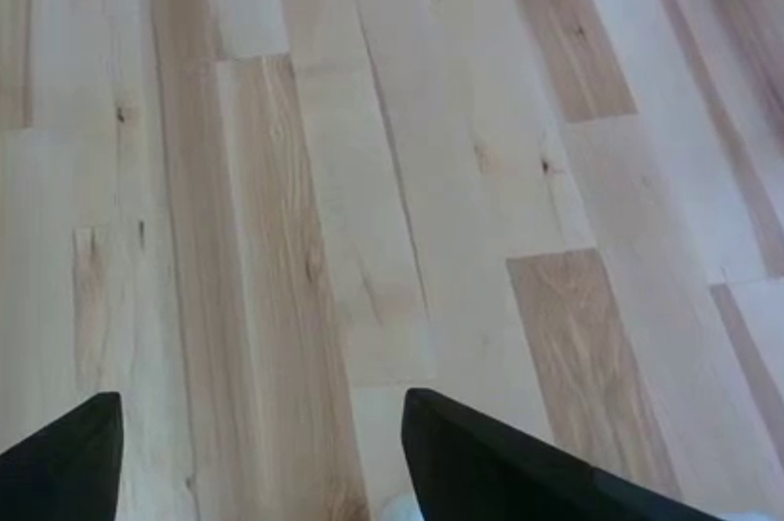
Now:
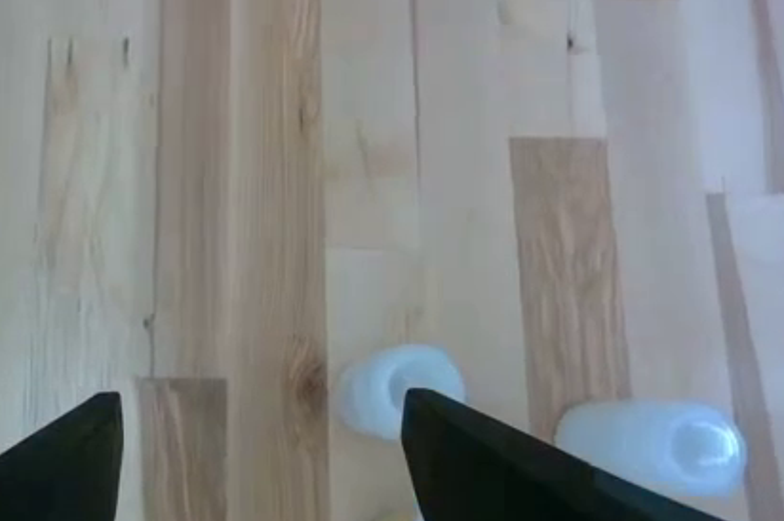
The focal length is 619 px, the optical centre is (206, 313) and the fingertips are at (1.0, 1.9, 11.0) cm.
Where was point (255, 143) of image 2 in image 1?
[269, 298]
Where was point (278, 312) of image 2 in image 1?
[312, 456]
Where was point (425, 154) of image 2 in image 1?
[429, 287]
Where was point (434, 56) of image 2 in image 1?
[422, 195]
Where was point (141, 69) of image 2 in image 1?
[157, 245]
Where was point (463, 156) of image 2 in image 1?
[465, 283]
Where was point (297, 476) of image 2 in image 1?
out of view
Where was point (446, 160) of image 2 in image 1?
[449, 289]
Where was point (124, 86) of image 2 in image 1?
[143, 262]
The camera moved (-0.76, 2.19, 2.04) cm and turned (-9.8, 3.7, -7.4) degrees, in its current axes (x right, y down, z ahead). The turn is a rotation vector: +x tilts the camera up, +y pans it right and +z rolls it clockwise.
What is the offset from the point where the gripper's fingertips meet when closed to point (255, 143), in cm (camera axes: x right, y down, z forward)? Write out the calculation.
In image 1: (269, 298)
Lens distortion: small
Corrected for the turn = (269, 298) rotated by (9.8, -3.7, 7.4) degrees = (238, 197)
Shift in y = 197 - 143 = 54 px
Pixels from centre = 197 - 313 = -116 px
Depth = (focal length * move down - pixels from centre * move ahead) / shift = (619 * 2.19 - (-116) * 2.04) / 54 = (1355.61 - (-236.64)) / 54 = 1592.25 / 54 = 29.5 cm
Right of the camera = (x - centre x) * depth / focal length = (255 - 206) * 29.5 / 619 = 2.3 cm
Down from the camera = (y - centre y) * depth / focal length = (143 - 313) * 29.5 / 619 = -8.1 cm
Offset = (right, down, depth) - fingertips = (2.3, -8.1, 29.5) - (1.0, 1.9, 11.0) = (1.3, -10.0, 18.5) cm
Between the fingers? no
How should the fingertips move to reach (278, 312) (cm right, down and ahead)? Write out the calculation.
In image 1: (312, 456)
Lens distortion: small
Corrected for the turn = (312, 456) rotated by (9.8, -3.7, 7.4) degrees = (257, 357)
Shift in y = 357 - 312 = 45 px
Pixels from centre = 357 - 313 = 44 px
Depth = (focal length * move down - pixels from centre * move ahead) / shift = (619 * 2.19 - 44 * 2.04) / 45 = (1355.61 - 89.76) / 45 = 1265.85 / 45 = 28.1 cm
Right of the camera = (x - centre x) * depth / focal length = (278 - 206) * 28.1 / 619 = 3.3 cm
Down from the camera = (y - centre y) * depth / focal length = (312 - 313) * 28.1 / 619 = 0.0 cm
Offset = (right, down, depth) - fingertips = (3.3, 0.0, 28.1) - (1.0, 1.9, 11.0) = (2.3, -1.9, 17.1) cm
Between the fingers? no
